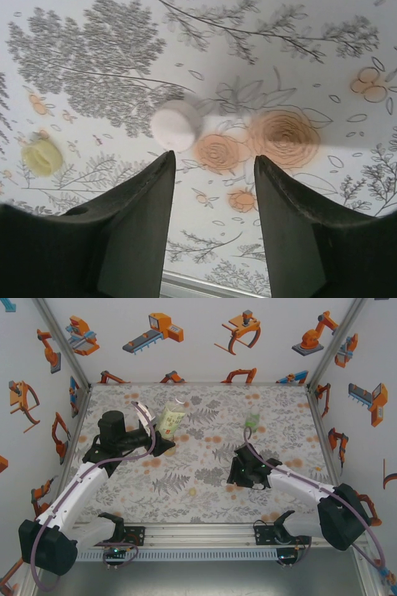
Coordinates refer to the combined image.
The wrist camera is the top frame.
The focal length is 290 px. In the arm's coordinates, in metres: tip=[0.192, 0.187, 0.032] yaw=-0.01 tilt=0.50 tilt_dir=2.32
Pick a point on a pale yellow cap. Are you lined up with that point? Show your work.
Pale yellow cap: at (42, 159)
Spot straight below the gripper: (229, 136)
Gap right in the image: about -0.162 m
Gap up in the image: about -0.055 m
Image right, in the arm's axes = (cos(yaw), sin(yaw)) = (cos(-0.01), sin(-0.01)) = (1.000, -0.010)
Image up, in the arm's axes = (-sin(yaw), cos(yaw)) = (0.010, 1.000)
Move = gap right * image right + gap up * image up = -0.162 * (1.000, -0.010) + (-0.055) * (0.010, 1.000) = (-0.163, -0.053) m
Goal = tip + move = (0.192, 0.187) + (-0.163, -0.053) = (0.029, 0.134) m
Distance to move = sqrt((-0.163)^2 + (-0.053)^2) = 0.171 m
Lined up (within 0.02 m)? 0.171 >= 0.02, so no
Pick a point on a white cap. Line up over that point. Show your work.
White cap: at (174, 126)
Spot straight below the gripper: (229, 136)
Gap right in the image: about -0.029 m
Gap up in the image: about 0.008 m
Image right, in the arm's axes = (cos(yaw), sin(yaw)) = (cos(-0.01), sin(-0.01)) = (1.000, -0.010)
Image up, in the arm's axes = (-sin(yaw), cos(yaw)) = (0.010, 1.000)
Move = gap right * image right + gap up * image up = -0.029 * (1.000, -0.010) + 0.008 * (0.010, 1.000) = (-0.029, 0.008) m
Goal = tip + move = (0.192, 0.187) + (-0.029, 0.008) = (0.163, 0.195) m
Distance to move = sqrt((-0.029)^2 + 0.008^2) = 0.030 m
Lined up before the move (within 0.02 m)? 0.030 >= 0.02, so no
